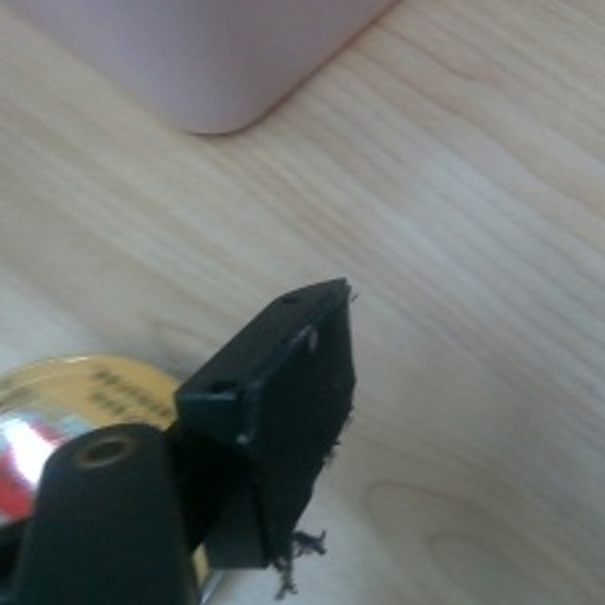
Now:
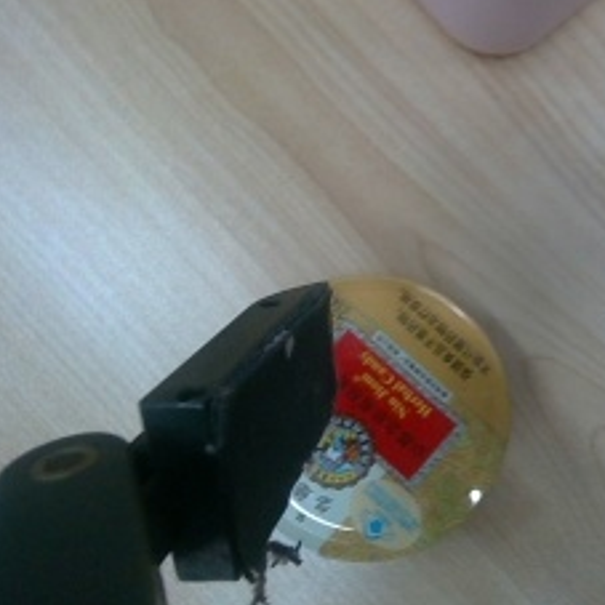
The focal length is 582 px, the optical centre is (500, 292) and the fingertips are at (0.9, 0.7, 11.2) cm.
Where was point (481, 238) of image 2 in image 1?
[220, 308]
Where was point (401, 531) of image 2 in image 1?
out of view
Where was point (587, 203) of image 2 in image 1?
[333, 256]
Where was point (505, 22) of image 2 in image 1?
[225, 103]
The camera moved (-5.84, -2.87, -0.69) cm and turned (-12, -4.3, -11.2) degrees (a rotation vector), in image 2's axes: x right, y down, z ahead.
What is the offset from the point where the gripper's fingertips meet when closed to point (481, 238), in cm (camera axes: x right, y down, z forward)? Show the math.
Match in image 1: (220, 308)
Lens distortion: small
Corrected for the turn = (220, 308) rotated by (12, 4.3, 11.2) degrees = (280, 136)
Disparity in x = 280 − 481 = -201 px
Pixels from centre = 280 − 500 = -220 px
Depth = (focal length × move right − pixels from centre × move ahead) ÷ disparity = (582 × (-5.84) − (-220) × (-0.69)) ÷ (-201) = (-3398.88 − 151.8) ÷ (-201) = -3550.68 ÷ (-201) = 17.7 cm
Right of the camera = (x − centre x) × depth ÷ focal length = (481 − 500) × 17.7 ÷ 582 = -0.6 cm
Down from the camera = (y − centre y) × depth ÷ focal length = (238 − 292) × 17.7 ÷ 582 = -1.6 cm
From the fingertips = (right, down, depth) − fingertips = (-0.6, -1.6, 17.7) − (0.9, 0.7, 11.2) = (-1.5, -2.3, 6.5) cm
If I closed now, would that point be between the fingertips? no
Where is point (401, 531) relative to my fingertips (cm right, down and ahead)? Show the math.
Match in image 1: out of view, so can't triangulate
Depth ≈ 14.1 cm
Right of the camera = (x − centre x) × depth ÷ focal length = (401 − 500) × 14.1 ÷ 582 = -2.4 cm
Down from the camera = (y − centre y) × depth ÷ focal length = (531 − 292) × 14.1 ÷ 582 = 5.8 cm
From the fingertips = (right, down, depth) − fingertips = (-2.4, 5.8, 14.1) − (0.9, 0.7, 11.2) = (-3.3, 5.1, 2.9) cm
If I closed now, would that point be between the fingertips? no
